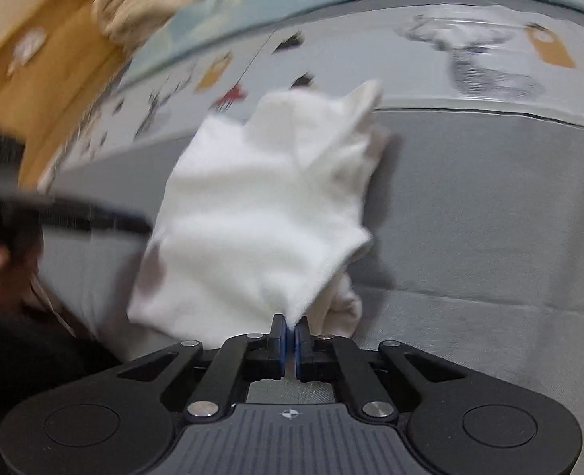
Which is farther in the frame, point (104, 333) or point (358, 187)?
point (104, 333)

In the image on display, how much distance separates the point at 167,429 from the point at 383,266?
208 mm

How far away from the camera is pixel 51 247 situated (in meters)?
0.574

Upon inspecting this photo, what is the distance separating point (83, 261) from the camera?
449 mm

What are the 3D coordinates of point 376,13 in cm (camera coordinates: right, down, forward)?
(15.8, -42.6, 42.8)

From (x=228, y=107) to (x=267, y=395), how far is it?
16.41 inches

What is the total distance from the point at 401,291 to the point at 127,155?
59.0 centimetres

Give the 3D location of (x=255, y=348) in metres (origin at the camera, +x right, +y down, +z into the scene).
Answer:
(-0.012, 0.038, 0.097)

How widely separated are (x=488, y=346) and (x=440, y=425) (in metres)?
0.167

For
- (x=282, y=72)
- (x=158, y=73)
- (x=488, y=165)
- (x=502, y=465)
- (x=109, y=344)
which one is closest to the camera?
(x=502, y=465)

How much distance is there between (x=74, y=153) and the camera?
0.810 m

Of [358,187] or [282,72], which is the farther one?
[282,72]

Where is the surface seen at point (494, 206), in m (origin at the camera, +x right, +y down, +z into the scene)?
(0.171, -0.029, 0.208)

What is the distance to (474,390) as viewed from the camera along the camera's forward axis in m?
0.055

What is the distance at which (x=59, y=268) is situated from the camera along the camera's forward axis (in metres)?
0.498

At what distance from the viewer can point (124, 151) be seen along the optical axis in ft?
1.860

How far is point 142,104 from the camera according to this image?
663 millimetres

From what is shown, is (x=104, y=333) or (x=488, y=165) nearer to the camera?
(x=488, y=165)

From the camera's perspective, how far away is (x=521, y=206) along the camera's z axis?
0.647 ft

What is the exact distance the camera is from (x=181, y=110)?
524mm

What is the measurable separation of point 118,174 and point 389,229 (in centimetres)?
53.7

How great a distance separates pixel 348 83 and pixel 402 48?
11.0 centimetres

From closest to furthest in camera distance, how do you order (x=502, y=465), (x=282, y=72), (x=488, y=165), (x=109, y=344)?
(x=502, y=465) < (x=488, y=165) < (x=109, y=344) < (x=282, y=72)
